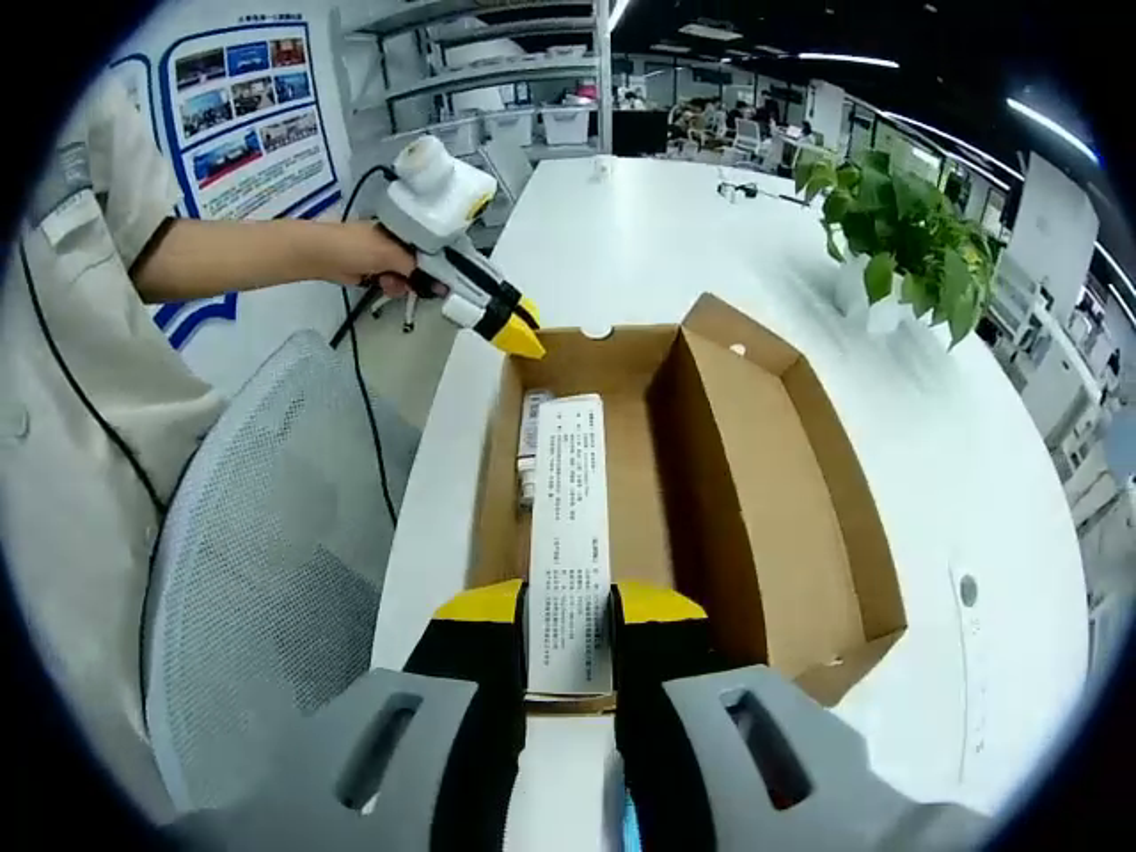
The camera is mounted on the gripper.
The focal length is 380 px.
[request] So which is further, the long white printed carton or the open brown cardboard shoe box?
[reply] Looking at the long white printed carton and the open brown cardboard shoe box, the one further back is the open brown cardboard shoe box.
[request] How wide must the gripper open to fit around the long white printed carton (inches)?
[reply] The long white printed carton measures 1.0 inches across.
